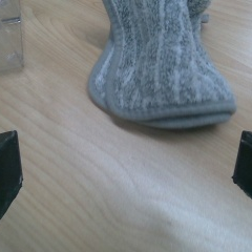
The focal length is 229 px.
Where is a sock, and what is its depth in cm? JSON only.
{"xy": [163, 67], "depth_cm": 17.0}
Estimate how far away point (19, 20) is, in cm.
26.7
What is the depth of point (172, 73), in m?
0.17
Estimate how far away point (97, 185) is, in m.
0.17
